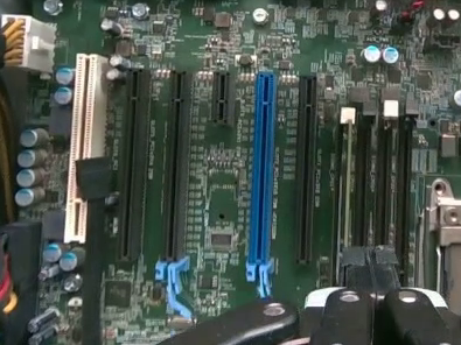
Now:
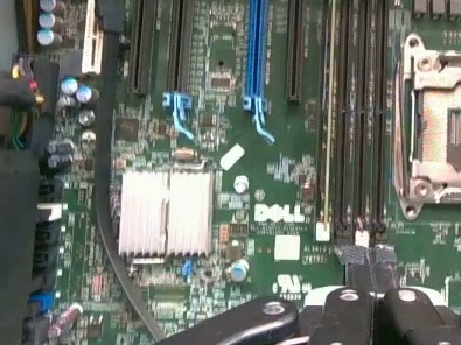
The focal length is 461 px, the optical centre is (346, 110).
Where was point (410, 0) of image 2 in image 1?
[436, 137]
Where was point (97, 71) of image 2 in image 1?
[81, 240]
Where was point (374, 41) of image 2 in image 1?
[394, 186]
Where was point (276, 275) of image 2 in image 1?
out of view
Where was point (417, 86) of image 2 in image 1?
[443, 242]
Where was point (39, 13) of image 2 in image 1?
[16, 170]
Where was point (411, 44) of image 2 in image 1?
[437, 189]
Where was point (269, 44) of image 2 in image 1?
[275, 193]
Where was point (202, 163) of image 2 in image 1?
hidden
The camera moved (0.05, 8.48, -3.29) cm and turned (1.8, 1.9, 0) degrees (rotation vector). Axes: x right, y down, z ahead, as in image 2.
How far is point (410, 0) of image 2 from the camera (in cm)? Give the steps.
Match in image 1: (436, 137)
Lens distortion: small
With the camera's turn undone = (436, 137) rotated by (-1.8, -1.9, 0) degrees = (420, 151)
Shift in y = 151 - 0 = 151 px
Pixels from centre = 151 - 110 = 41 px
Depth = (focal length · move down - pixels from centre · move ahead) / shift = (461 · 8.48 - 41 · (-3.29)) / 151 = (3909.28 - (-134.89)) / 151 = 4044.17 / 151 = 26.8 cm
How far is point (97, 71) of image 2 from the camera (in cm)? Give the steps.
Match in image 1: (81, 240)
Lens distortion: small
With the camera's turn undone = (81, 240) rotated by (-1.8, -1.9, 0) degrees = (58, 259)
Shift in y = 259 - 71 = 188 px
Pixels from centre = 259 - 110 = 149 px
Depth = (focal length · move down - pixels from centre · move ahead) / shift = (461 · 8.48 - 149 · (-3.29)) / 188 = (3909.28 - (-490.21)) / 188 = 4399.49 / 188 = 23.4 cm
